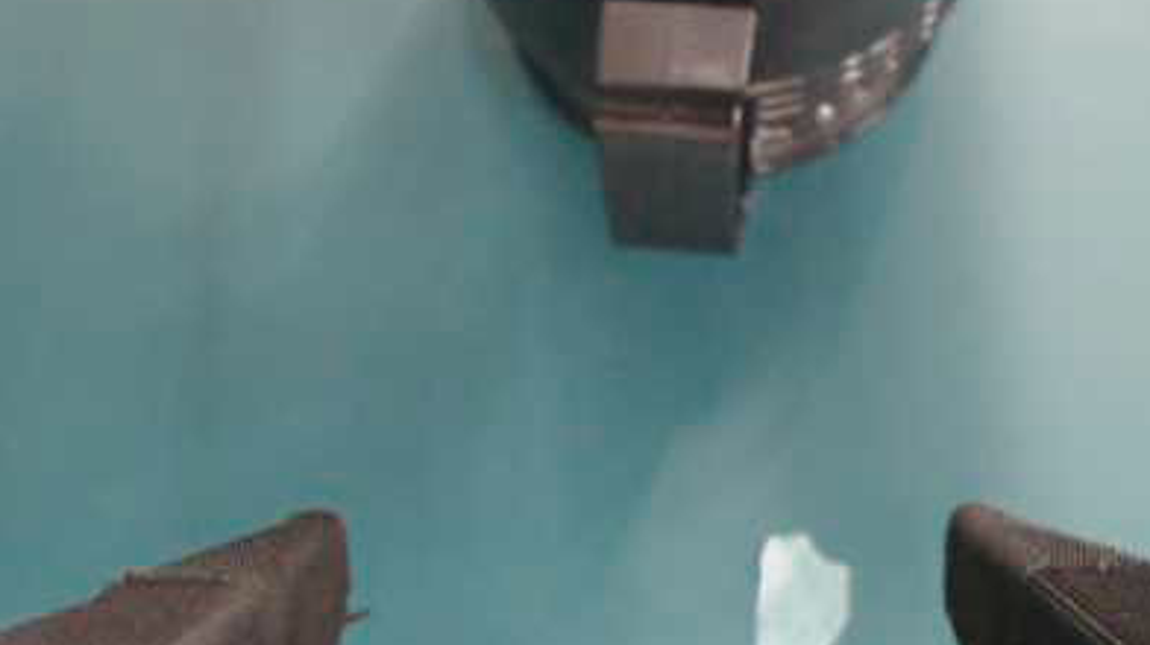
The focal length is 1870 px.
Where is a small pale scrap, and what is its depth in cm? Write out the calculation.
Location: (805, 590)
Opposite edges: (758, 603), (849, 603)
Span in pixels = 849 - 758 = 91 px
True span ≈ 1.2 cm
Depth = focal length * true span / span in pixels = 1870 * 1.2 / 91 = 24.7 cm
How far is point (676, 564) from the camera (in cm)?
24.6
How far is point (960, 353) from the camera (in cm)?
25.2
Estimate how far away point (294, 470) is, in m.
0.251
